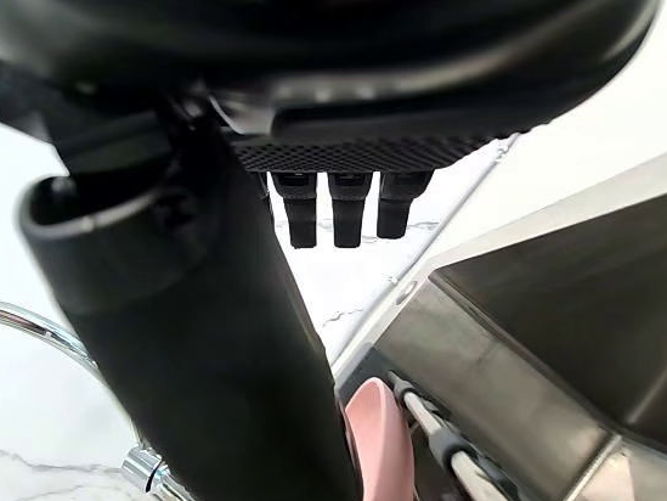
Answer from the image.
Question: What is the depth value of point <344, 493>? Answer in m. Digits only.
Answer: 0.08

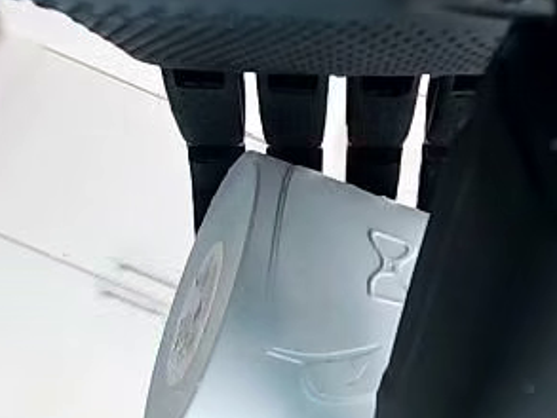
Question: What is the depth value of point <449, 213>? Answer in m. Digits only.
Answer: 0.06

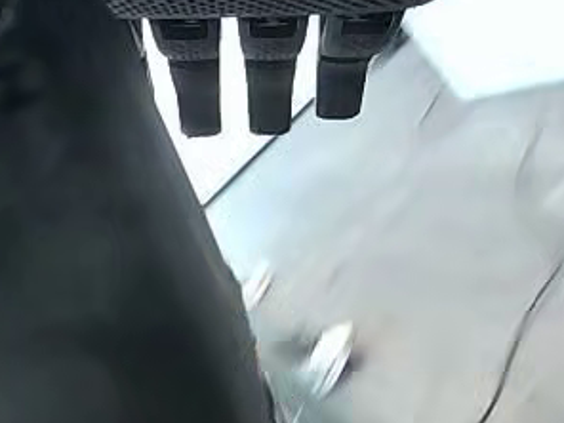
Question: What is the depth value of point <103, 6>? Answer in m. Digits only.
Answer: 0.06

